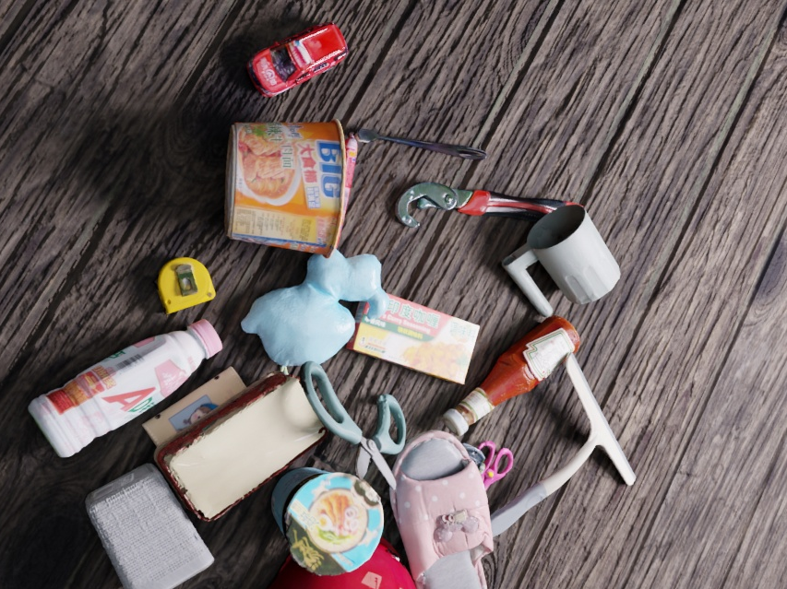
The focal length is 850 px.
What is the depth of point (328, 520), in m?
0.88
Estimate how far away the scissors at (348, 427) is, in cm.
95.1
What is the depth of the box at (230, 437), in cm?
90.0
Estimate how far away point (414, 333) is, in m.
1.02
